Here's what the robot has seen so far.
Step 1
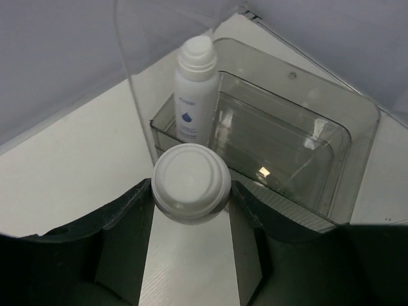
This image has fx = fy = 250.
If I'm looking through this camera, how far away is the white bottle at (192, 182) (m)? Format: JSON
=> {"estimate_m": 0.122}
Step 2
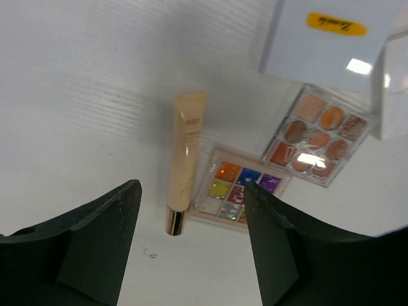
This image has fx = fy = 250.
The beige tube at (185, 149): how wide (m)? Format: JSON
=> {"estimate_m": 0.019}
